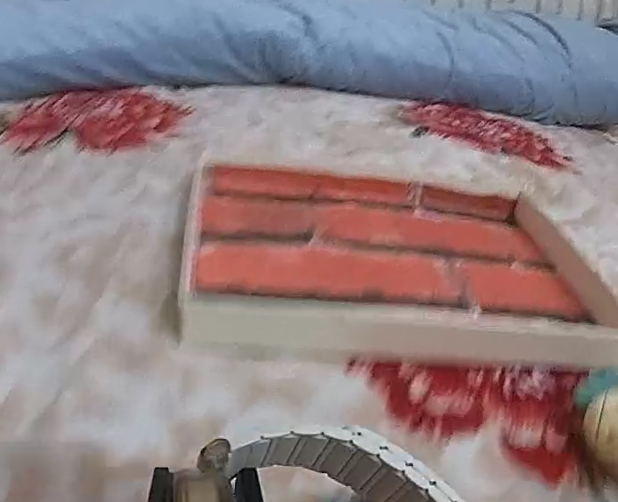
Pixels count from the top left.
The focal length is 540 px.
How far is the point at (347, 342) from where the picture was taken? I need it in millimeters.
318 mm
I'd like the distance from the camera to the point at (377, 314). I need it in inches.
12.2 in
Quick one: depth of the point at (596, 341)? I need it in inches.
13.4 in
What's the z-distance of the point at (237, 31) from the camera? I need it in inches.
31.8 in
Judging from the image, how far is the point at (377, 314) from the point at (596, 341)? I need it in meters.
0.168 m
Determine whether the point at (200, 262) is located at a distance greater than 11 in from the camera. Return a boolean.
true
